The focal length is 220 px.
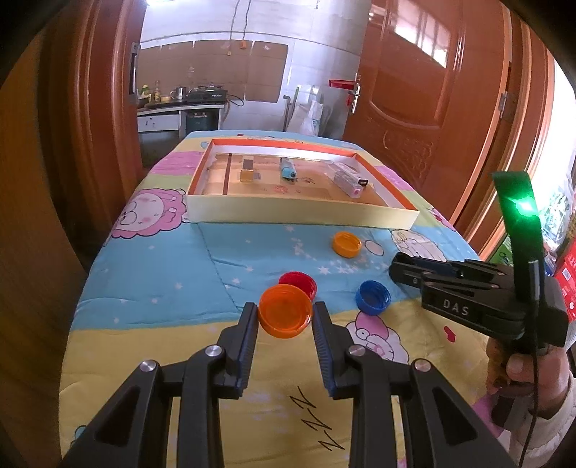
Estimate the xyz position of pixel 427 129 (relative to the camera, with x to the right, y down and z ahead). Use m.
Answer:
(0.500, -0.431, 0.578)

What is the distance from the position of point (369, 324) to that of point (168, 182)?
0.310m

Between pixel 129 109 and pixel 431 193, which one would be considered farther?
pixel 431 193

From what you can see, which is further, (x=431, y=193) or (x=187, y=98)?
(x=187, y=98)

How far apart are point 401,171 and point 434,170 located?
171mm

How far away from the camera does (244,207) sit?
0.221 meters

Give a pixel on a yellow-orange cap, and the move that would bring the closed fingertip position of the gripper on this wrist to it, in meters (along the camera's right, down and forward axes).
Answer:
[346,244], offset (0.063, -0.042, 0.094)

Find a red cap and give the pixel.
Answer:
[299,283]

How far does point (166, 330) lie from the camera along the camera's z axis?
0.429 feet

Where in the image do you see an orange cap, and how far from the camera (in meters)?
(285, 310), 0.120 meters

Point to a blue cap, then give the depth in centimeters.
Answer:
[373, 297], 18.2 centimeters

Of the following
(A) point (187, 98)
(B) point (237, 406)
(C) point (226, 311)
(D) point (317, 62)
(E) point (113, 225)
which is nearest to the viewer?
(B) point (237, 406)

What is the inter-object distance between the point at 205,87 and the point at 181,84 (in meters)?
0.477

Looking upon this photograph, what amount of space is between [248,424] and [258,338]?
60 mm

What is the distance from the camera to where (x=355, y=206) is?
245 mm

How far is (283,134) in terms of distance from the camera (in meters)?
0.589

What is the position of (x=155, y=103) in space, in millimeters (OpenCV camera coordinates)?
(-1052, -1190, 1253)

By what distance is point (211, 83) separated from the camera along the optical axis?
1.553 m

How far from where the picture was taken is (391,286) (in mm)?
198

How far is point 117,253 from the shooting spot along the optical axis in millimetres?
169

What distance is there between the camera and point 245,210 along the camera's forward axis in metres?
0.224
